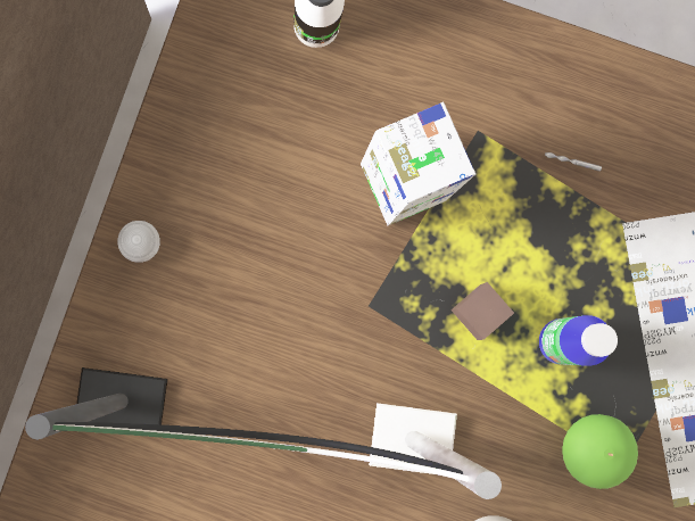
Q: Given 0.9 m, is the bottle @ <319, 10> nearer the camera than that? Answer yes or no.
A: No.
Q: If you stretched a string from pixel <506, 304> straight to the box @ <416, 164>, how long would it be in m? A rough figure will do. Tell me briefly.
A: Approximately 0.2 m.
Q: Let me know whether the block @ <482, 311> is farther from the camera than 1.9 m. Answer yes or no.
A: No.
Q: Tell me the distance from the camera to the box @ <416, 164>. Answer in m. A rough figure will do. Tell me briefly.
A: Depth: 1.1 m.
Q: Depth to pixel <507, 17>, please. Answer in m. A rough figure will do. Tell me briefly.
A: Pixel <507, 17> sits about 1.3 m away.
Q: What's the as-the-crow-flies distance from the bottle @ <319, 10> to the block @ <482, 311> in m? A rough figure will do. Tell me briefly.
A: That's roughly 0.3 m.
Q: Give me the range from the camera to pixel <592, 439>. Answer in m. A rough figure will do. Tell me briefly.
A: 1.2 m, roughly.
